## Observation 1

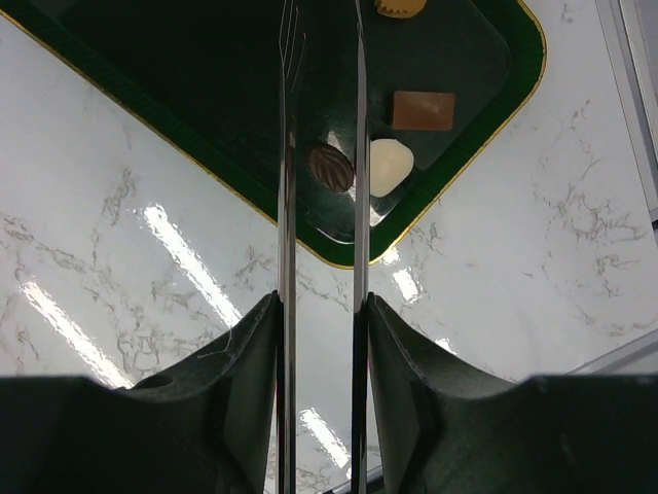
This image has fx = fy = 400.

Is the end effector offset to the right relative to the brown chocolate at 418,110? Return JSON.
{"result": false}

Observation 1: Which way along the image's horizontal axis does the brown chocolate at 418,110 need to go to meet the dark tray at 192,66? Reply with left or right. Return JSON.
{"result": "left"}

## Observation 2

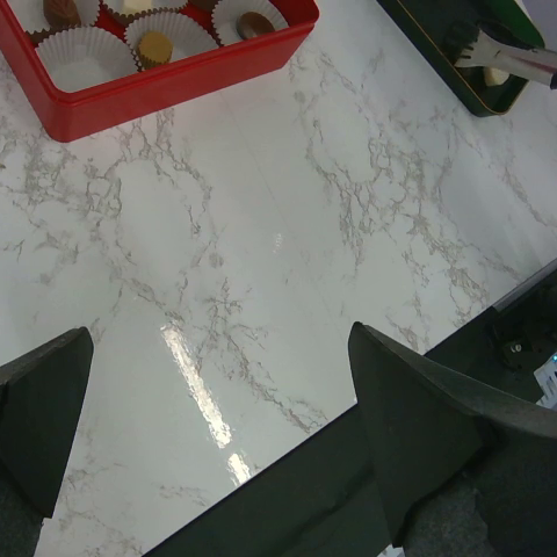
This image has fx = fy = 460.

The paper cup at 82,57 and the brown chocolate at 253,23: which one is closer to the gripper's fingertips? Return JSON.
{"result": "paper cup"}

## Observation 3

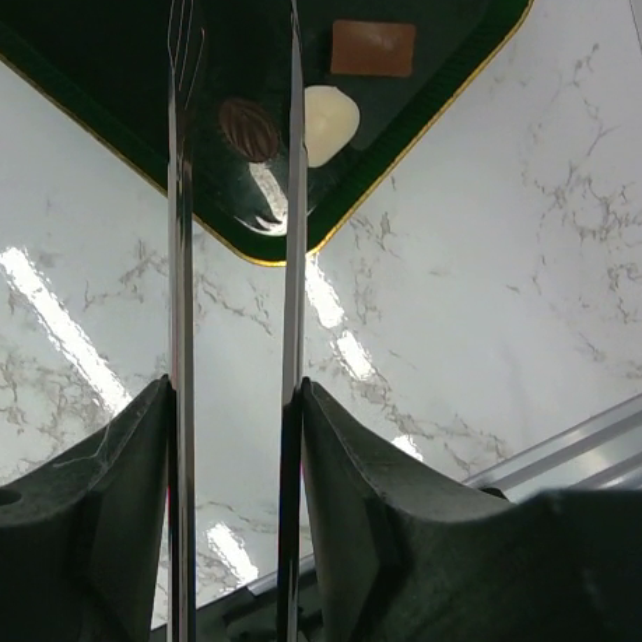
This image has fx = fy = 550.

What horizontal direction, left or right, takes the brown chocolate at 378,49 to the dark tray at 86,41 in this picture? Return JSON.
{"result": "left"}

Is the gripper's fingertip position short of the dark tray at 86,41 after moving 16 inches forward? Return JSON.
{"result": false}

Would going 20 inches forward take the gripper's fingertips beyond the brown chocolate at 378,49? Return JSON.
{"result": true}

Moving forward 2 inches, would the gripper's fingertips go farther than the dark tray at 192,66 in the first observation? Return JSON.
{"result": false}

